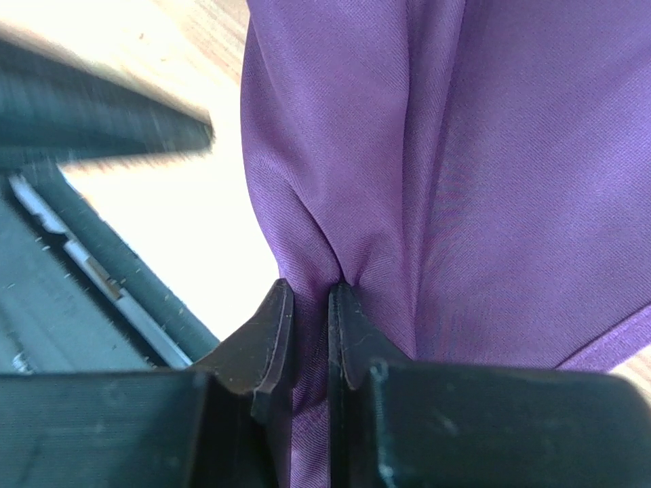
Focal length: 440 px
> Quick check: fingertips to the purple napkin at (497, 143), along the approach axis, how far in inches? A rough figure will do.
1 in.
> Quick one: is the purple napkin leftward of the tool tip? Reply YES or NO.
NO.
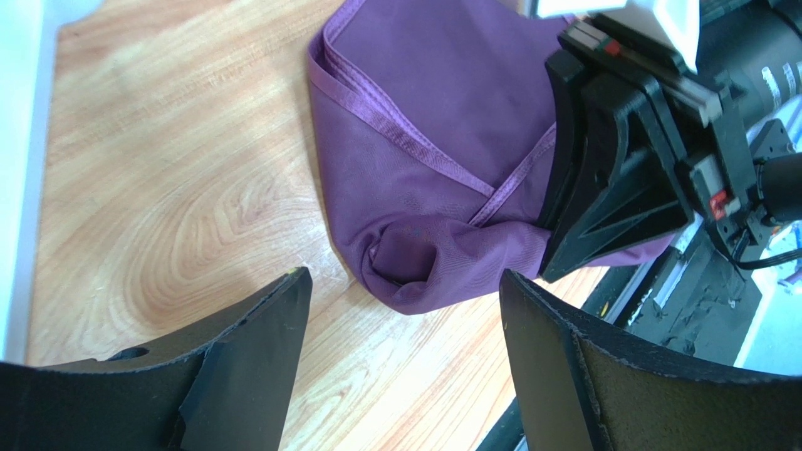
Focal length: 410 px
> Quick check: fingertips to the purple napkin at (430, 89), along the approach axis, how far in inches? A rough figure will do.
5 in.
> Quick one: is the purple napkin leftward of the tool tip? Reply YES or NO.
NO.
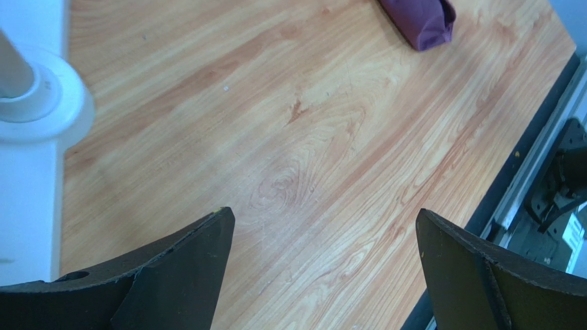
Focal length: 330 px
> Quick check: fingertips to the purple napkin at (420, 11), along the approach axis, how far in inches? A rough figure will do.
10 in.
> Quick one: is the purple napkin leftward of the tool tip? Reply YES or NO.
NO.
